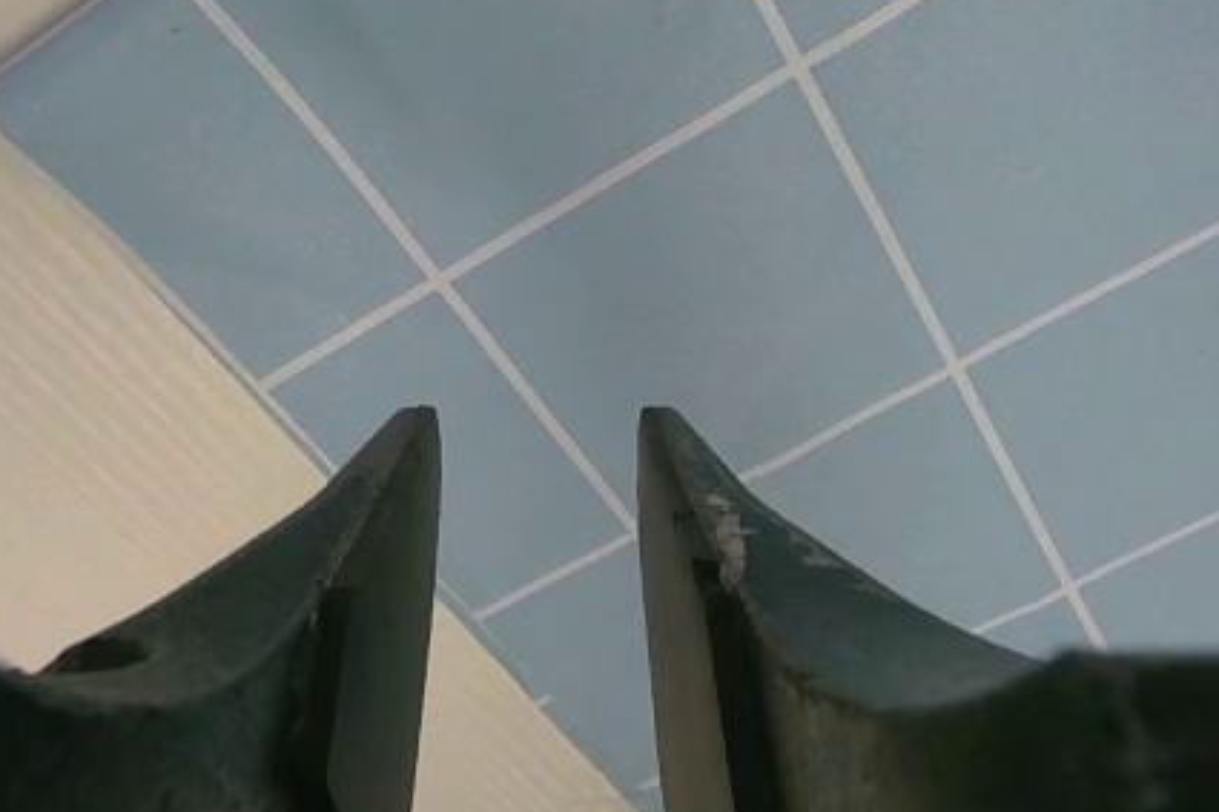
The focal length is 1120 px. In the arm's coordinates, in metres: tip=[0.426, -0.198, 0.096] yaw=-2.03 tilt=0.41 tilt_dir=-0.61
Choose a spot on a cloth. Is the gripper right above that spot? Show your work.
Cloth: pixel (821, 110)
Where the gripper would land: (510, 191)
Offset right in the image ≈ 0.061 m
Offset up in the image ≈ 0.014 m
Image right, in the arm's axes = (cos(yaw), sin(yaw)) = (cos(-2.03), sin(-2.03)) = (-0.443, -0.896)
Image up, in the arm's axes = (-sin(yaw), cos(yaw)) = (0.896, -0.443)
Move = offset right · image right + offset up · image up = 0.061 · (-0.443, -0.896) + 0.014 · (0.896, -0.443) = (-0.014, -0.061) m
New position = tip + move = (0.426, -0.198) + (-0.014, -0.061) = (0.412, -0.259) m
Length of the move = √((-0.014)² + (-0.061)²) = 0.063 m
Lined up (within 0.02 m)? 0.063 ≥ 0.02, so no
